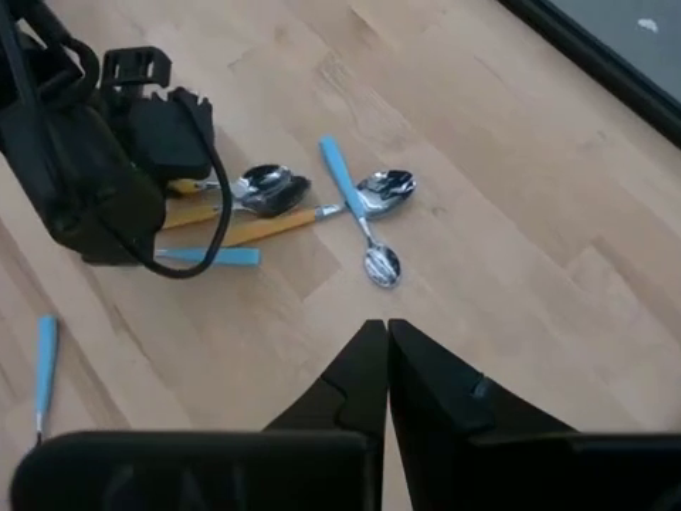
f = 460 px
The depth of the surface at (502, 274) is 15.7 inches.
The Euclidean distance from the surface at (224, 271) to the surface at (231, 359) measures 3.2 inches.
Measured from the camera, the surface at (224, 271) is 16.8 inches away.
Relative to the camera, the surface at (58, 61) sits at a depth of 9.7 inches.
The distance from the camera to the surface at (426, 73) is 18.0 inches.
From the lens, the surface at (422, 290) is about 15.8 inches away.
